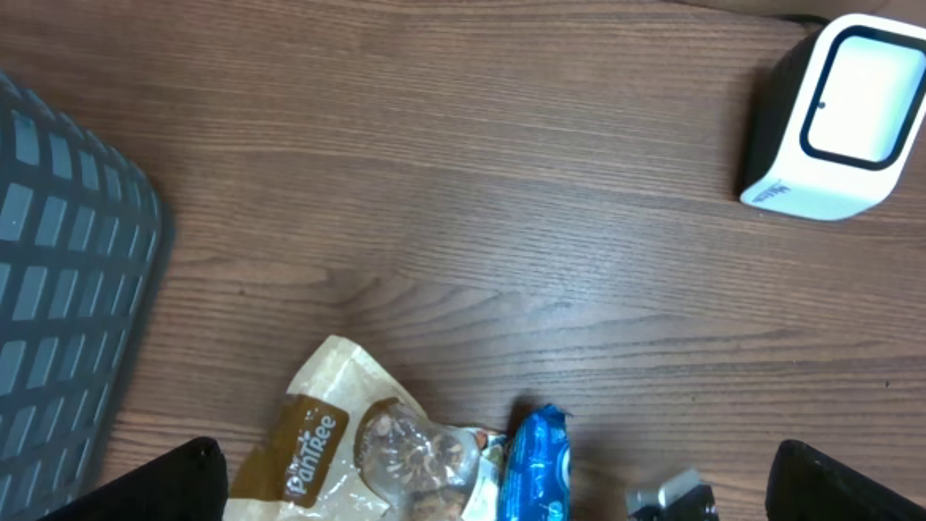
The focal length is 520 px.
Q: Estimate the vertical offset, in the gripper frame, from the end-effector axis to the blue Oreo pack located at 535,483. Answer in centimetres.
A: Down 20.3 centimetres.
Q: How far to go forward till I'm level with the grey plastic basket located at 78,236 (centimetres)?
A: Approx. 18.9 centimetres.
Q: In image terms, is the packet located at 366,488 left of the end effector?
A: Yes.
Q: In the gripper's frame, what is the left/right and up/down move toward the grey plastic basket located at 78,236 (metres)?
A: Left 0.224 metres; down 0.025 metres.
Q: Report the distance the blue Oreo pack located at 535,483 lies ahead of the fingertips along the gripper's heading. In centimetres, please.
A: Approx. 18.5 centimetres.
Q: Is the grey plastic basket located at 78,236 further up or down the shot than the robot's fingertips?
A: Up.
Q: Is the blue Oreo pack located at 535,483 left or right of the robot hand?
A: Right.
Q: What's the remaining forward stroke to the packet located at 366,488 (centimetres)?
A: Approx. 18.0 centimetres.
